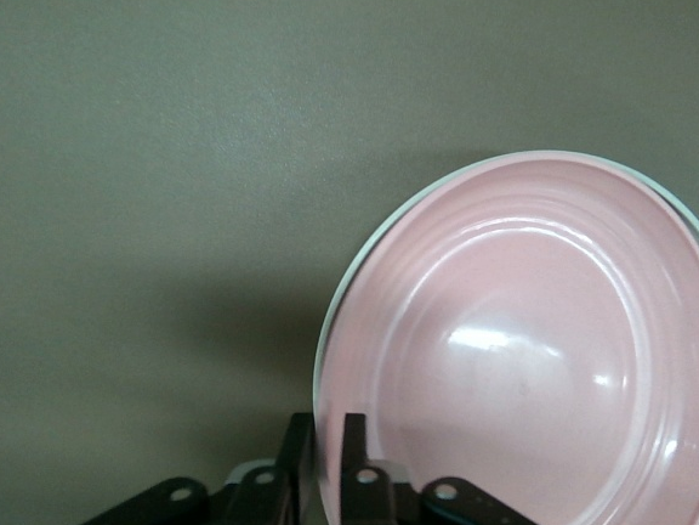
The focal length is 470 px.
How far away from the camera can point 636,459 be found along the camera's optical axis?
8.36 inches

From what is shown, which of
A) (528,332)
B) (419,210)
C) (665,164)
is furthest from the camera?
(665,164)

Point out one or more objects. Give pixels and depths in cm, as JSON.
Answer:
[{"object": "pink plate", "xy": [526, 356], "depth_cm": 19.8}]

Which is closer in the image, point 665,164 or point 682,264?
point 682,264

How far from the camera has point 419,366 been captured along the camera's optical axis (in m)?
0.190

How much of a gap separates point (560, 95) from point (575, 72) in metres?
0.013

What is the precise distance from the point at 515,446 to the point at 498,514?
11.2 cm

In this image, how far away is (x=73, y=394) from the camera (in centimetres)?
20.3

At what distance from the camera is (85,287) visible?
200 mm

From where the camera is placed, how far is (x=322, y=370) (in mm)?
183

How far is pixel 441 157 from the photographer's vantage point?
0.690ft

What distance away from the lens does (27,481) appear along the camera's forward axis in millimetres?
204

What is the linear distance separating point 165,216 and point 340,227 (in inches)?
2.93

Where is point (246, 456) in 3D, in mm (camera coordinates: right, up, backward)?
(-47, -88, -213)

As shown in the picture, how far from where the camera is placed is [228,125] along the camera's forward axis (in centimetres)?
20.0

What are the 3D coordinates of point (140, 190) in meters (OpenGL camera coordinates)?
(-0.088, 0.030, -0.198)

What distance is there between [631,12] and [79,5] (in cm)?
24.0

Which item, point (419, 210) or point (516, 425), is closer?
point (419, 210)
